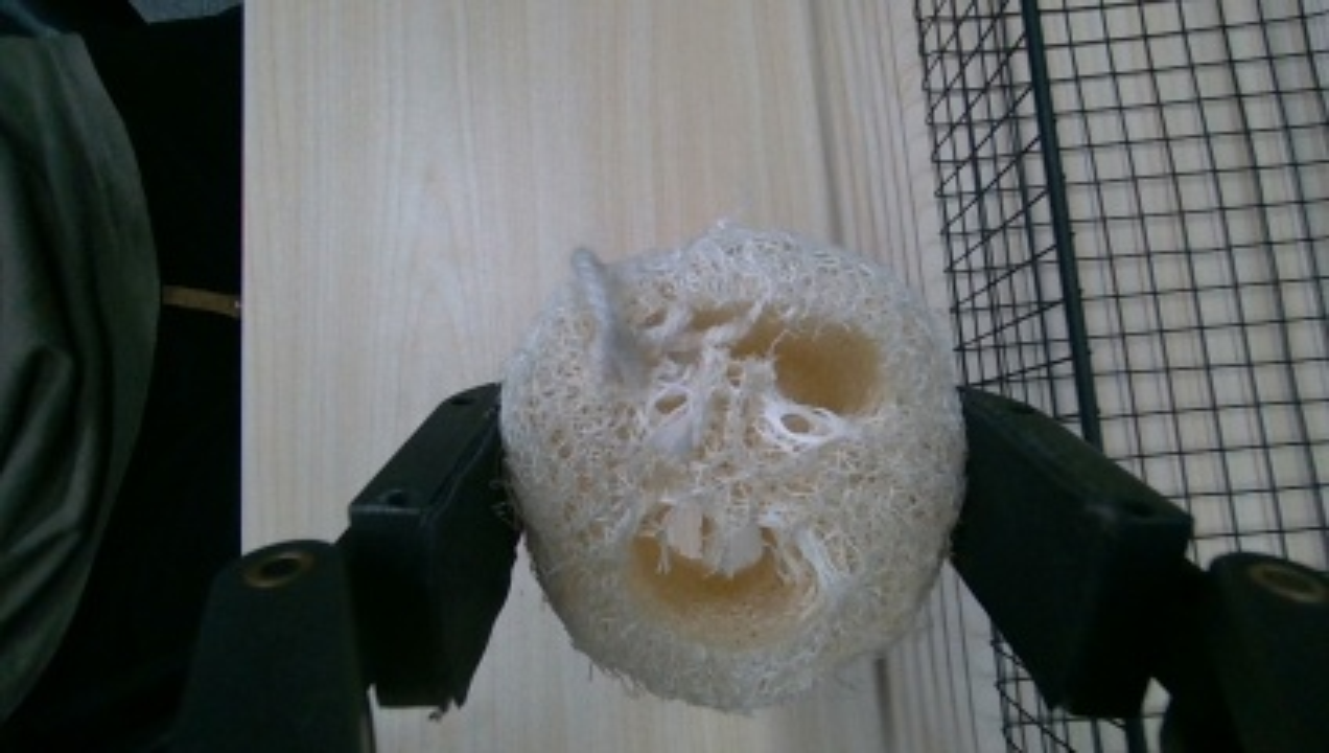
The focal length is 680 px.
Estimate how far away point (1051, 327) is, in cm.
22.5
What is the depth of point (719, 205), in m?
0.236
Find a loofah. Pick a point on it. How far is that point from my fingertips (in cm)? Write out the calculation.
Where the fingertips would meet: at (717, 415), depth ≈ 11.2 cm
Loofah: at (735, 428), depth ≈ 7.8 cm
Forward = object depth - fingertip depth = 7.8 - 11.2 = -3.4 cm
Right of the fingertips ≈ -0.1 cm
Down from the fingertips ≈ -0.1 cm
Straight-line distance = √(forward² + right² + down²) = √((-3.4)² + (-0.1)² + (-0.1)²) = 3.4 cm
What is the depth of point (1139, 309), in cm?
22.4
